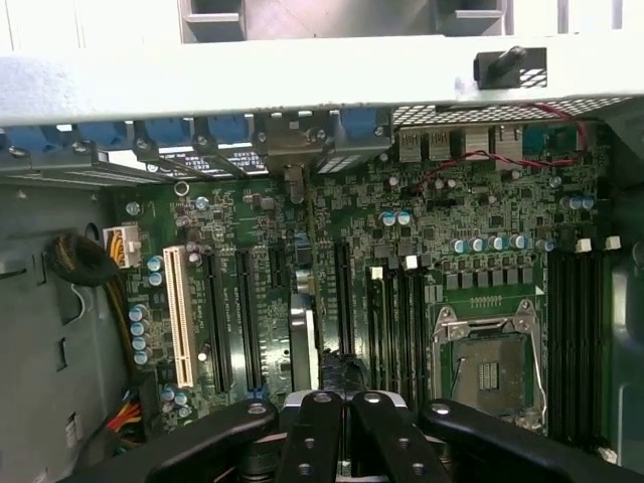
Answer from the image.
The point at (44, 445) sits 172 mm from the camera.
The camera's distance to the point at (424, 48) comes out to 98 mm.
The camera's distance to the point at (381, 298) comes out to 251 mm.
From where the picture was taken, the point at (97, 187) is about 221 mm away.
Measured from the camera, the point at (335, 105) is 98 mm away.
The point at (583, 245) sits 247 mm from the camera.
